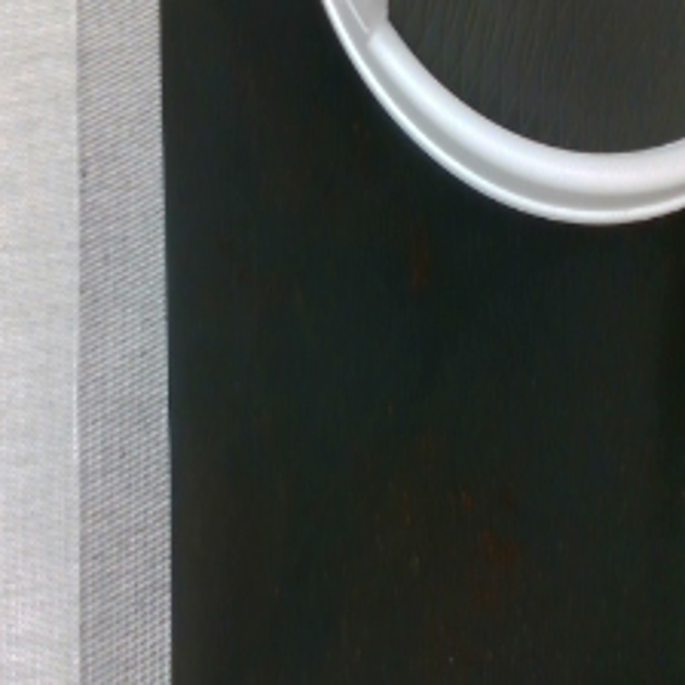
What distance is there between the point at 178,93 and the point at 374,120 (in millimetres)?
98

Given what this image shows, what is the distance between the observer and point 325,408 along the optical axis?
0.357 metres

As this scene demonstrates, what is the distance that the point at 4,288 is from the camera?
1.192 ft

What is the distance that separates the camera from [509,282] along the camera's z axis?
0.366 metres

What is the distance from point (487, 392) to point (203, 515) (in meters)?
0.140

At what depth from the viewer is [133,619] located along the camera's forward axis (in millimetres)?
345

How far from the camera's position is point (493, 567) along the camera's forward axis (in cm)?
34.9

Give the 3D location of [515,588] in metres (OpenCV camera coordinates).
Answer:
(0.075, 0.075, 0.347)

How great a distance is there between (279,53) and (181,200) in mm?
70

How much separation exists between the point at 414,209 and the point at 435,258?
20 mm

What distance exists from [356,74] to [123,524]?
0.603ft

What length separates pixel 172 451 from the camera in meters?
0.354

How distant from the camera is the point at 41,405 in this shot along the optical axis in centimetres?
35.6

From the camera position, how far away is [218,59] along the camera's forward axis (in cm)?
37.9

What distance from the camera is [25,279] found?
14.33 inches

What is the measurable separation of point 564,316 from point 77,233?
0.777 ft

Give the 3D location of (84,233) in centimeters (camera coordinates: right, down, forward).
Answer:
(-13.1, -3.5, 36.7)

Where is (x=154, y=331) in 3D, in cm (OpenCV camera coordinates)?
(-9.5, -0.4, 36.1)
